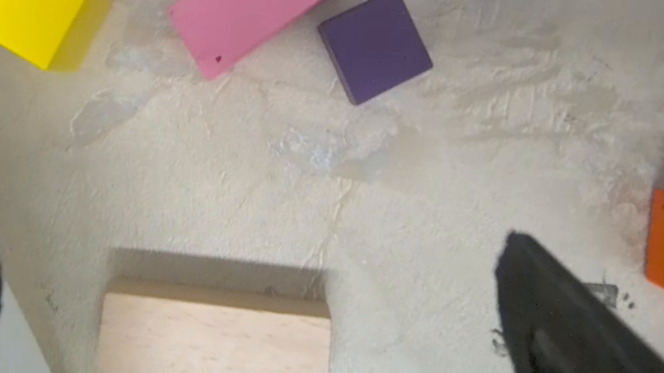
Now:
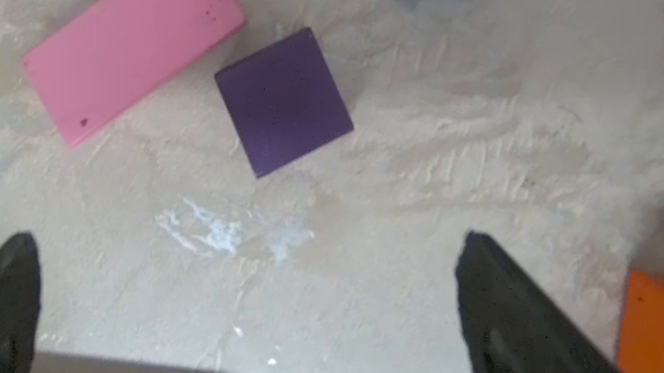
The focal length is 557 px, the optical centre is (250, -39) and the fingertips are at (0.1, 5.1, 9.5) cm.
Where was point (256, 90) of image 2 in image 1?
[357, 34]
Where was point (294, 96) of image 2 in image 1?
[390, 37]
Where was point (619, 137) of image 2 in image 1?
[641, 82]
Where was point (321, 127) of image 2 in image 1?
[408, 65]
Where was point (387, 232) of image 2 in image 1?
[457, 157]
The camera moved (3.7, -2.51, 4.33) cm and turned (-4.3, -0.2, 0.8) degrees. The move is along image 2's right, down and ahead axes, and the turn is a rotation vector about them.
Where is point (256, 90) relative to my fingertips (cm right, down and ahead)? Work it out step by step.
Same point in image 1: (357, 34)
Lens distortion: small
With the camera's turn undone = (357, 34) rotated by (4.3, 0.2, -0.8) degrees = (359, -10)
Disparity in x = 359 - 256 = 103 px
Pixels from centre = 359 - 250 = 109 px
Depth = (focal length · move right - pixels from centre · move ahead) / disparity = (557 · 3.7 - 109 · 4.33) / 103 = (2060.9 - 471.97) / 103 = 1588.93 / 103 = 15.4 cm
Right of the camera ≈ 0.2 cm
Down from the camera ≈ 3.3 cm
Offset = (right, down, depth) - fingertips = (0.2, 3.3, 15.4) - (0.1, 5.1, 9.5) = (0.1, -1.8, 5.9) cm
Between the fingers? no
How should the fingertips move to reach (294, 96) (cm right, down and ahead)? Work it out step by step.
Same point in image 1: (390, 37)
Lens distortion: small
With the camera's turn undone = (390, 37) rotated by (4.3, 0.2, -0.8) degrees = (392, -7)
Disparity in y = -7 - 96 = -103 px
Pixels from centre = -7 - (-39) = 32 px
Depth = (focal length · move down - pixels from centre · move ahead) / disparity = (557 · (-2.51) - 32 · 4.33) / (-103) = (-1398.07 - 138.56) / (-103) = -1536.63 / (-103) = 14.9 cm
Right of the camera ≈ 1.2 cm
Down from the camera ≈ 3.4 cm
Offset = (right, down, depth) - fingertips = (1.2, 3.4, 14.9) - (0.1, 5.1, 9.5) = (1.1, -1.7, 5.4) cm
Between the fingers? no
